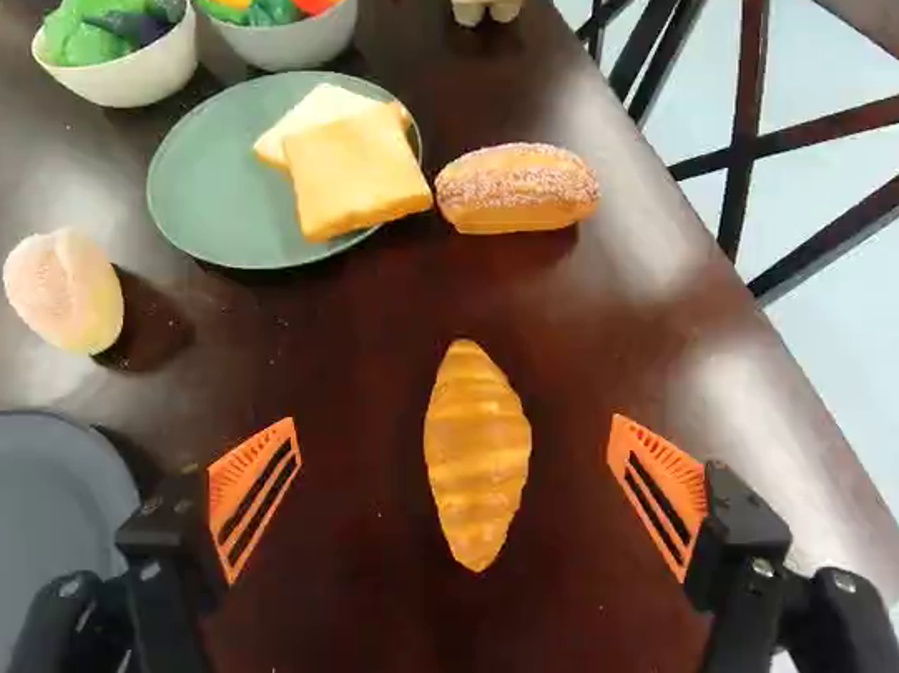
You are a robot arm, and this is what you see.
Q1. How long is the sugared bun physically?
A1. 12.9 cm

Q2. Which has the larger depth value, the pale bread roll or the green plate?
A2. the green plate

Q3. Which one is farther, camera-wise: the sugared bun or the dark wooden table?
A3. the sugared bun

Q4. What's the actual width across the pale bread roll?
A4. 9.6 cm

